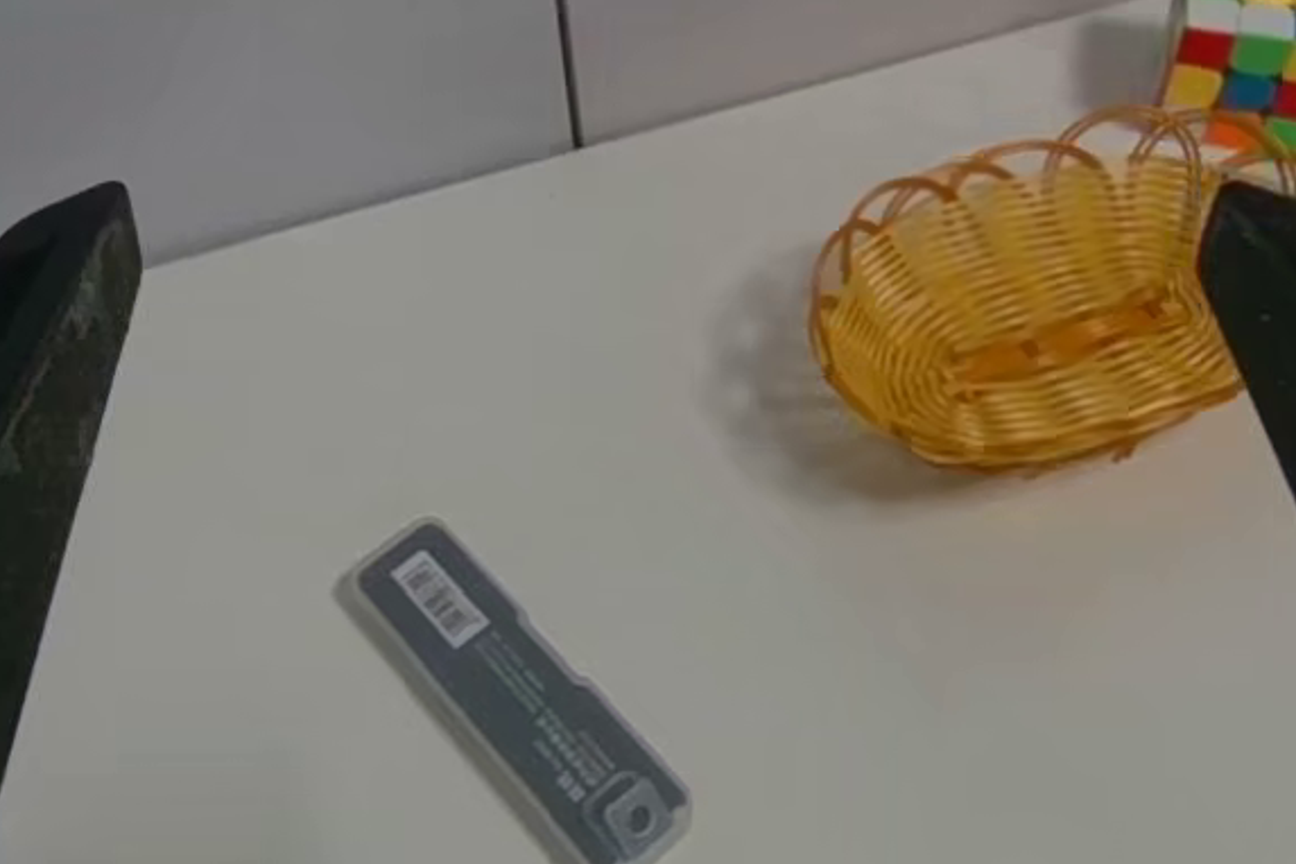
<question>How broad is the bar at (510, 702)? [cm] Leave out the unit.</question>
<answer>3.6</answer>
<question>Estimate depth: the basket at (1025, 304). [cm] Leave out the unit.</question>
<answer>47.6</answer>
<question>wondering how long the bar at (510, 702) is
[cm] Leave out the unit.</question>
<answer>12.6</answer>
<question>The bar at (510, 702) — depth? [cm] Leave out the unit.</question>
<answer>42.4</answer>
